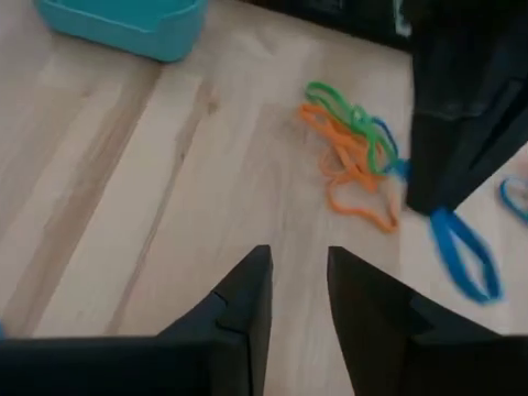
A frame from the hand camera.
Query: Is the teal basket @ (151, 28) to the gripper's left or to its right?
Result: left
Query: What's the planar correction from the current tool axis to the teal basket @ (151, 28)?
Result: left by 0.104 metres, up by 0.085 metres
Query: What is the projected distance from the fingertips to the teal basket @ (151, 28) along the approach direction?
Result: roughly 0.223 metres
